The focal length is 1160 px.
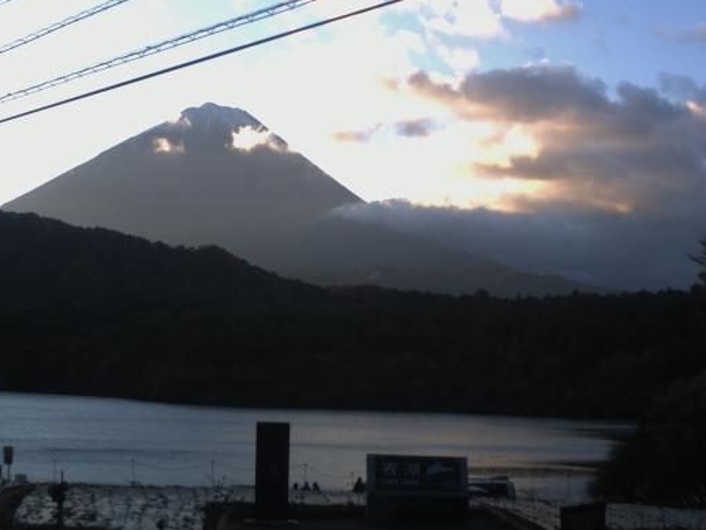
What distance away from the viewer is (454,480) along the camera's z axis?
64.8 feet

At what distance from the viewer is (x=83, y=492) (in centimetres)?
2114

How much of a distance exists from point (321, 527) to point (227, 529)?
5.56 ft

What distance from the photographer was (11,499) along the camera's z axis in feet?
65.3

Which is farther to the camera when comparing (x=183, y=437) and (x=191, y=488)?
(x=183, y=437)

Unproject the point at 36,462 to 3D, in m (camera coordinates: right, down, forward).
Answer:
(-15.18, 9.45, 55.61)

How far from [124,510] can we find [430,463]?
5.12 m

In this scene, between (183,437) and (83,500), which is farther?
(183,437)

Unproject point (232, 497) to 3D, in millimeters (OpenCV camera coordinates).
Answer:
(-2167, 4195, 21000)

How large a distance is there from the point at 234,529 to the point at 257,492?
85cm

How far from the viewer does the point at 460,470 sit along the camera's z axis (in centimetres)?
1979

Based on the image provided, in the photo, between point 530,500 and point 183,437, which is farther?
point 183,437

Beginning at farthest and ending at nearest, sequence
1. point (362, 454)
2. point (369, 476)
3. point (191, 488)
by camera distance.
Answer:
point (362, 454)
point (191, 488)
point (369, 476)

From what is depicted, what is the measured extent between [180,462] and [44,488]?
38.1 metres

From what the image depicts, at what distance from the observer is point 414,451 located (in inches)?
2926

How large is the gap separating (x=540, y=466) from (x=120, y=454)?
24.1 m

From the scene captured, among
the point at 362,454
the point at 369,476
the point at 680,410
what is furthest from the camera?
the point at 362,454

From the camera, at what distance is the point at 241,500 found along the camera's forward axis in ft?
66.6

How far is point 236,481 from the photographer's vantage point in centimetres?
4844

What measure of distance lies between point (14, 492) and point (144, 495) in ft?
7.48

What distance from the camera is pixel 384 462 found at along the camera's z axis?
63.8ft

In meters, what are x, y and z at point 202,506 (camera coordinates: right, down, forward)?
(-2.50, 4.01, 19.36)

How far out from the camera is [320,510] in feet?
65.0
